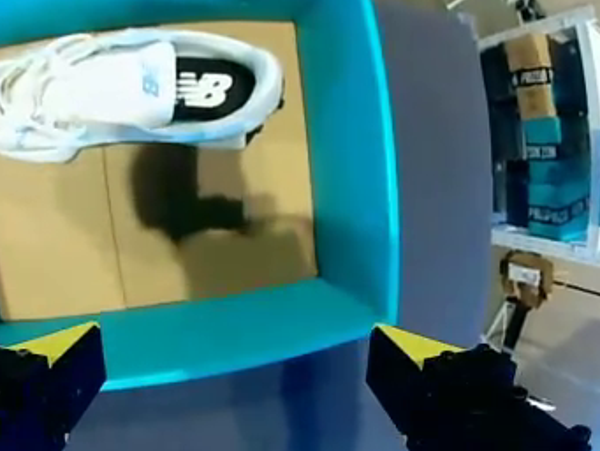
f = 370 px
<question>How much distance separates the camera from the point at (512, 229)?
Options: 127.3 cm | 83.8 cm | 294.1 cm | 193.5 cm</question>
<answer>127.3 cm</answer>
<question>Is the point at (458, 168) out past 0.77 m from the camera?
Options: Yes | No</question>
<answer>No</answer>
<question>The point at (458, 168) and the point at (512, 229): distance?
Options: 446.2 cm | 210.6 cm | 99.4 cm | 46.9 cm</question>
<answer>99.4 cm</answer>
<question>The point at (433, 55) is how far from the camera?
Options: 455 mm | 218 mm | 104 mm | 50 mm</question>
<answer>455 mm</answer>
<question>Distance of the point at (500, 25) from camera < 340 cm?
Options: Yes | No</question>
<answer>Yes</answer>
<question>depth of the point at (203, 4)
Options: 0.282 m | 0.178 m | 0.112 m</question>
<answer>0.282 m</answer>
